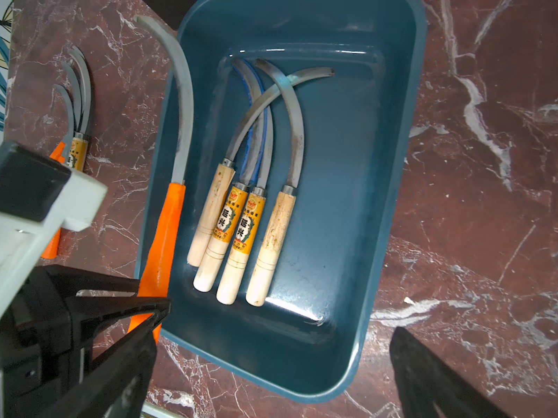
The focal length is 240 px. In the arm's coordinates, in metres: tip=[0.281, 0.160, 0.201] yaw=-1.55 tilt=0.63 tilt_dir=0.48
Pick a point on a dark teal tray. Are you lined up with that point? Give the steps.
Dark teal tray: at (289, 344)
Spot straight below the gripper: (321, 268)
Offset right in the image: about -0.034 m
Offset up in the image: about -0.076 m
Image right, in the arm's axes = (cos(yaw), sin(yaw)) = (cos(-1.55), sin(-1.55)) = (0.021, -1.000)
Image up, in the arm's axes = (-sin(yaw), cos(yaw)) = (1.000, 0.021)
Move = offset right * image right + offset up * image up = -0.034 * (0.021, -1.000) + (-0.076) * (1.000, 0.021) = (-0.077, 0.032) m
Target = tip + move = (0.281, 0.160) + (-0.077, 0.032) = (0.204, 0.192) m
Distance to move = sqrt((-0.077)^2 + 0.032^2) = 0.083 m
Lined up (within 0.02 m)? 0.083 >= 0.02, so no
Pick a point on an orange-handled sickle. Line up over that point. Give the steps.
Orange-handled sickle: at (155, 280)
Spot straight below the gripper: (321, 268)
Offset right in the image: about -0.127 m
Offset up in the image: about 0.001 m
Image right, in the arm's axes = (cos(yaw), sin(yaw)) = (cos(-1.55), sin(-1.55)) = (0.021, -1.000)
Image up, in the arm's axes = (-sin(yaw), cos(yaw)) = (1.000, 0.021)
Move = offset right * image right + offset up * image up = -0.127 * (0.021, -1.000) + 0.001 * (1.000, 0.021) = (-0.002, 0.127) m
Target = tip + move = (0.281, 0.160) + (-0.002, 0.127) = (0.279, 0.287) m
Distance to move = sqrt((-0.002)^2 + 0.127^2) = 0.127 m
Lined up before moving (within 0.02 m)? 0.127 >= 0.02, so no
